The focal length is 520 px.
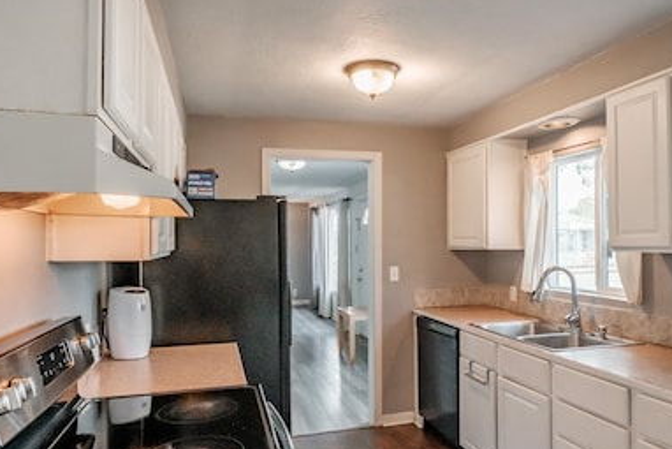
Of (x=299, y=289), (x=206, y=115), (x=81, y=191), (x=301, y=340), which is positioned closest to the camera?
(x=81, y=191)

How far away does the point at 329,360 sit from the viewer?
611 centimetres

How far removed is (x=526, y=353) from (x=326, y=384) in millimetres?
2864

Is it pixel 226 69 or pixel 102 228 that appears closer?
pixel 102 228

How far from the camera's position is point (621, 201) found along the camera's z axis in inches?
91.6

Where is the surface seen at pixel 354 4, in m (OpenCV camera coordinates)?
(0.08, -0.87, 2.06)

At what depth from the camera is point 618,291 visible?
9.12 ft

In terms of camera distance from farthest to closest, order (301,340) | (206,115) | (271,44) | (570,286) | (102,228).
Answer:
1. (301,340)
2. (206,115)
3. (570,286)
4. (271,44)
5. (102,228)

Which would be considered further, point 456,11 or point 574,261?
point 574,261

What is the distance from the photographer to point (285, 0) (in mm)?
2042

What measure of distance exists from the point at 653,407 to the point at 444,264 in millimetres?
2331

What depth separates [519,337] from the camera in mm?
3028

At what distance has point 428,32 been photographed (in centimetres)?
231

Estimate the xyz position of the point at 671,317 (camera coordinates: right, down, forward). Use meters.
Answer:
(1.61, 0.45, 2.38)

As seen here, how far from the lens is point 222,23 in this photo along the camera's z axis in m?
2.26

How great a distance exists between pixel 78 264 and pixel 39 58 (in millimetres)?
1380

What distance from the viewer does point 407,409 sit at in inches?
158

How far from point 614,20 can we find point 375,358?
2731mm

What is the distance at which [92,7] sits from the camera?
3.13 ft

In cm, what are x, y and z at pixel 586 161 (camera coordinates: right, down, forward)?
(154, -39, 309)

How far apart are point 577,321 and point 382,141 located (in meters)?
1.95

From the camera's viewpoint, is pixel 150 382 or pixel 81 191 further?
pixel 150 382

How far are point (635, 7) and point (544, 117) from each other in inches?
37.7
